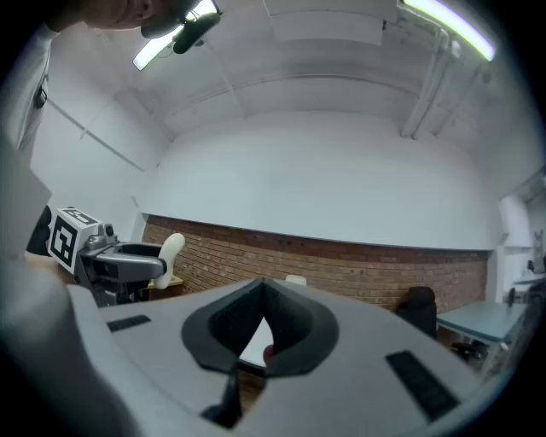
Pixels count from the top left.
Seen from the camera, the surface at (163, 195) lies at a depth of 60 inches.
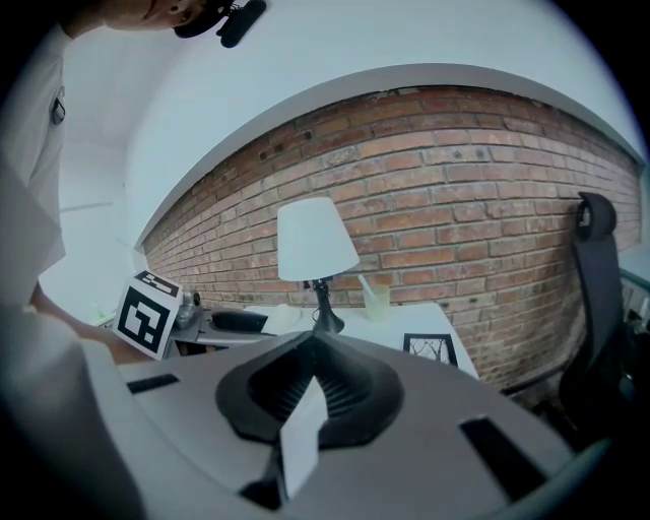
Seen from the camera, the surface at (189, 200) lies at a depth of 28 inches.
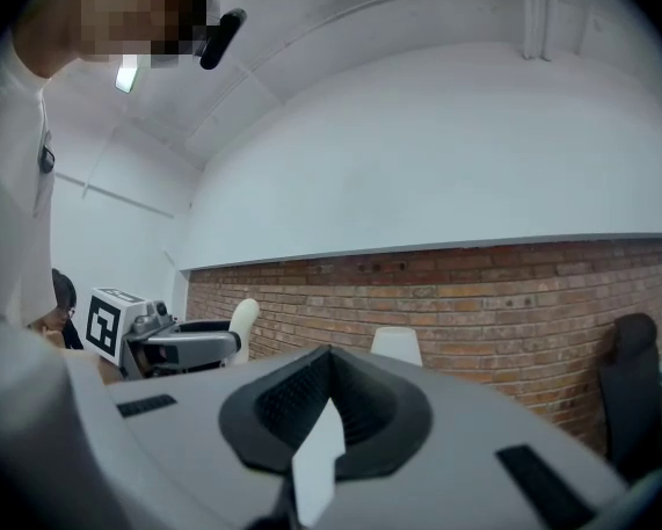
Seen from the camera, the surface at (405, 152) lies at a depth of 26 inches.
